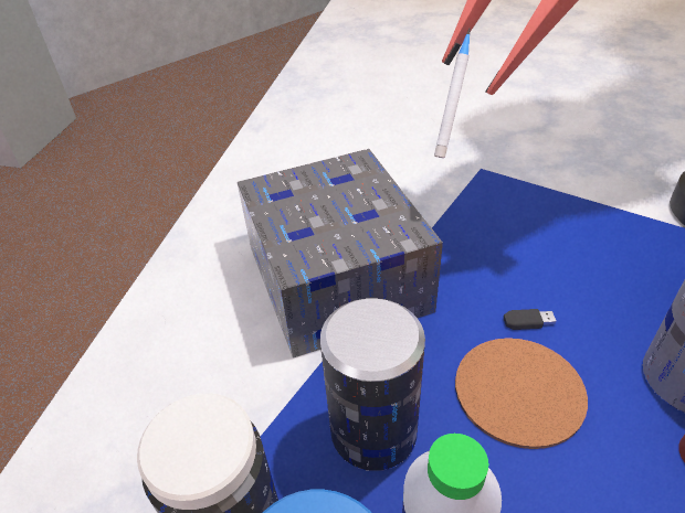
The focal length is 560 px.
What's farther from the viewpoint: the surface at <261, 169> or the box seen at <337, 243>?
surface at <261, 169>
the depth at the USB stick seen at <528, 319>, in cm? Number only.
50.1
What's the as-the-crow-flies distance from the box seen at <337, 243> to the USB stick seen at <528, 319>, in cm? Number only.
18.3
How far is the jar seen at <206, 478> located from the surface at <427, 200>, in cm? Number only.
43.6
